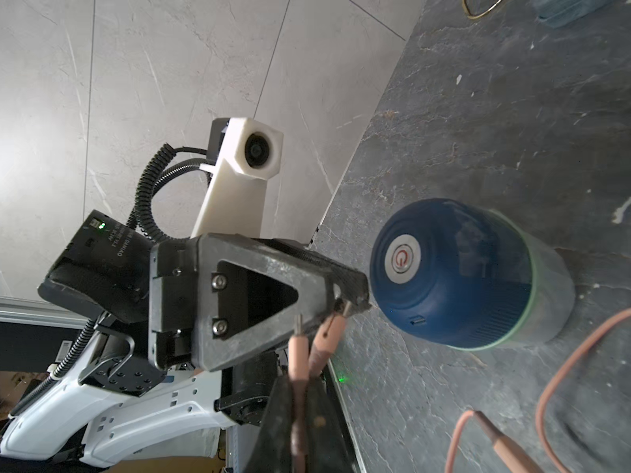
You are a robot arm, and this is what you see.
Operator: what depth is the surface at [336, 177] at
Roughly is fine.
Robot: 59 cm or so.
Operator: Find the distance between the surface at [294, 155] and the camera. Roughly is fine.
Robot: About 54 cm from the camera.
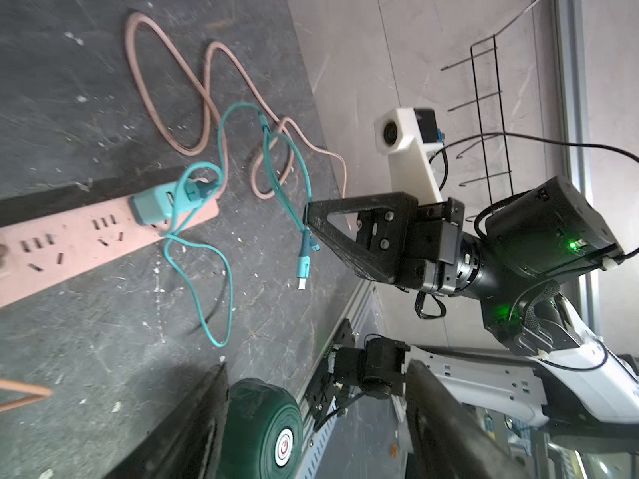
Operator: what depth is the surface at [185, 299] at
Roughly is fine.
Robot: 30 cm or so.
Operator: Find the distance between the surface at [16, 339] and the camera. Roughly is fine.
Robot: About 19 cm from the camera.
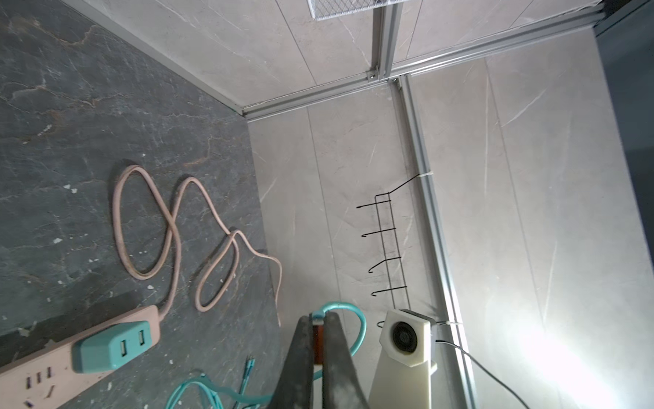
Operator: what depth is the surface at [423, 172] at
Roughly is fine.
Robot: 67 cm or so.
Operator: Find the distance between the surface at [120, 120] and the camera. Roughly is fine.
Robot: About 32 cm from the camera.
